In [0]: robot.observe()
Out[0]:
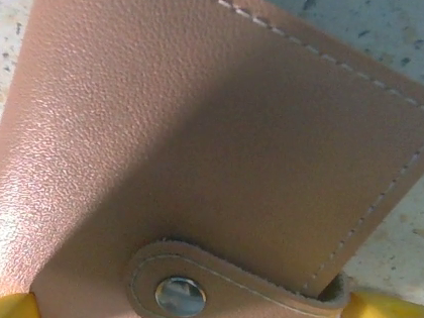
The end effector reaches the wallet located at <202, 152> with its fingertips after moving 0.2 centimetres to the right, 4.4 centimetres up and 0.6 centimetres back.
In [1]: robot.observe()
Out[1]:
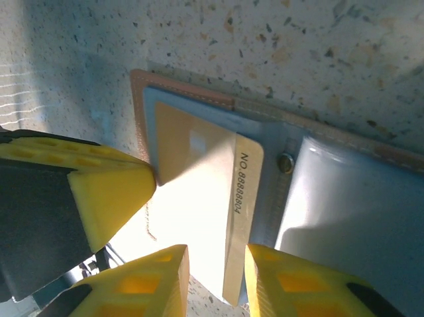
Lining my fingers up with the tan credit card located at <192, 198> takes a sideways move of 1.0 centimetres to the left.
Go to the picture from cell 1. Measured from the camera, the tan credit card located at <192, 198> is 10.5 centimetres away.
